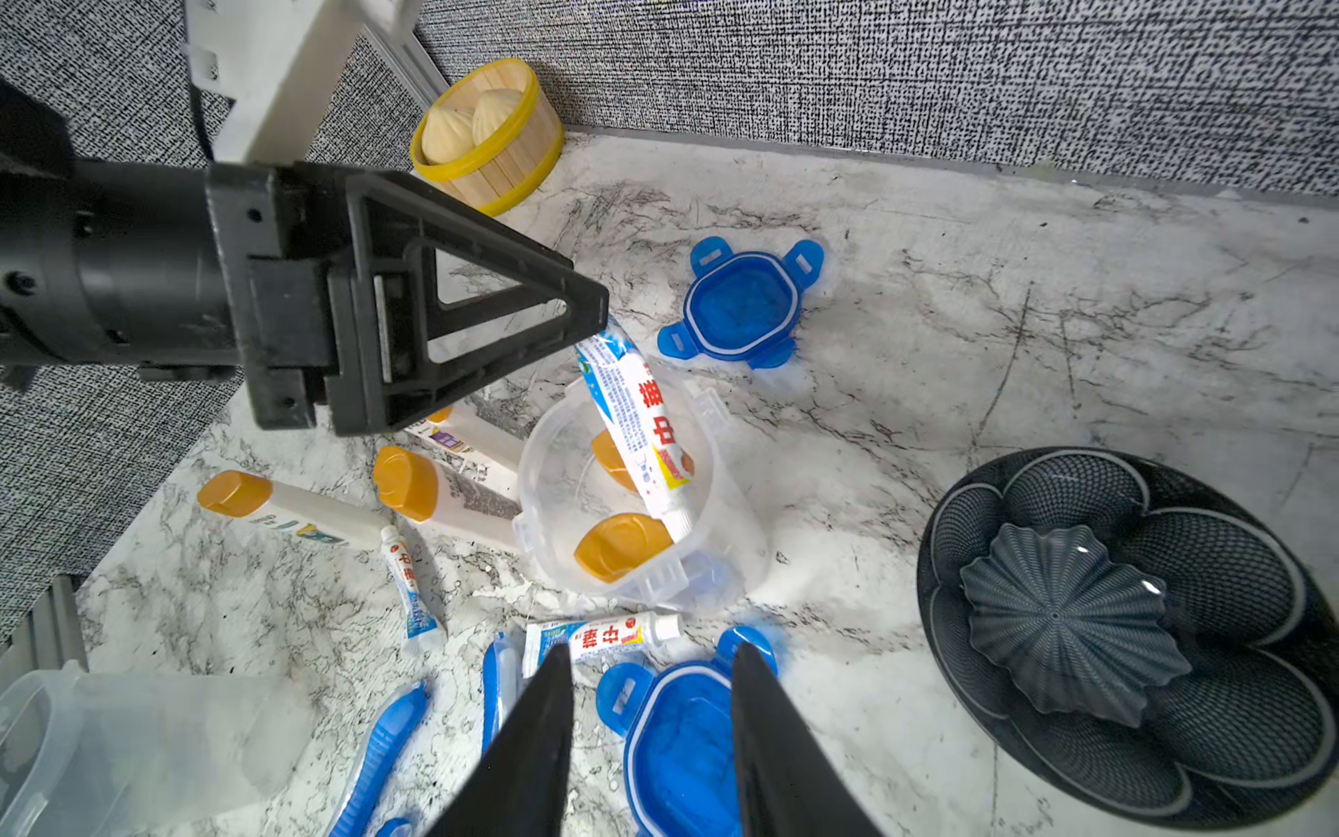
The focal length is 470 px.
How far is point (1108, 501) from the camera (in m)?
0.193
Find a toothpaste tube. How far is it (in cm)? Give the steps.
Pixel: (625, 390)
Edges: (614, 442), (668, 418)
Apparent size = √((668 - 614)² + (442 - 418)²) = 59 px
Physical size ≈ 2.2 cm
Depth = focal length · physical size / apparent size = 470 · 2.2 / 59 = 17.5 cm
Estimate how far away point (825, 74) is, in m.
0.357
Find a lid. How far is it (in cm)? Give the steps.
Pixel: (234, 492)
Edges: (204, 486), (265, 501)
Apparent size = √((265 - 204)² + (501 - 486)²) = 63 px
Physical size ≈ 3.9 cm
Depth = focal length · physical size / apparent size = 470 · 3.9 / 63 = 29.1 cm
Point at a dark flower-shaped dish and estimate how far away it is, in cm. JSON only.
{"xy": [1132, 632], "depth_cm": 19.1}
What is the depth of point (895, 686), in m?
0.227
